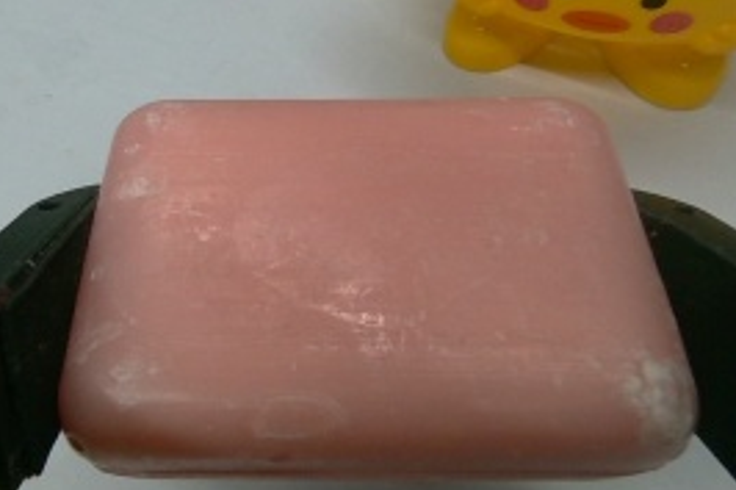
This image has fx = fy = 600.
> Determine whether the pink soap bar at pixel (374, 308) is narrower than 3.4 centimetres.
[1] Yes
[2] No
[2]
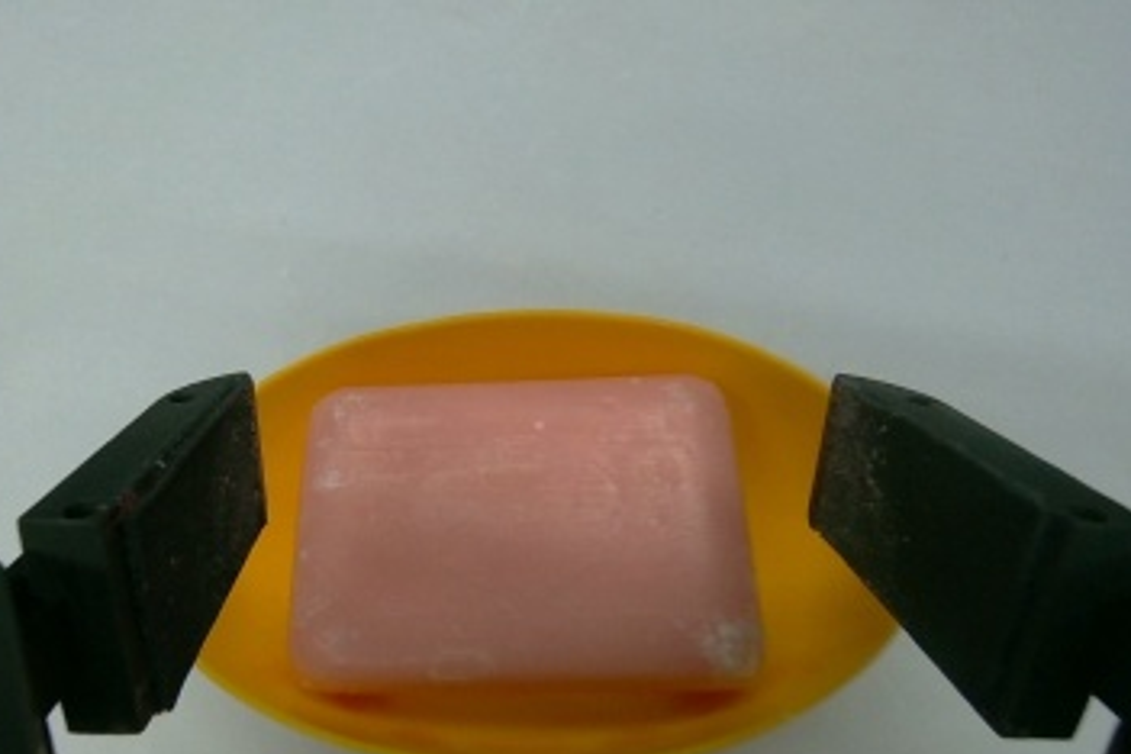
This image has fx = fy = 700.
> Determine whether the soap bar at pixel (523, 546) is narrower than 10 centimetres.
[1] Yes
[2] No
[1]
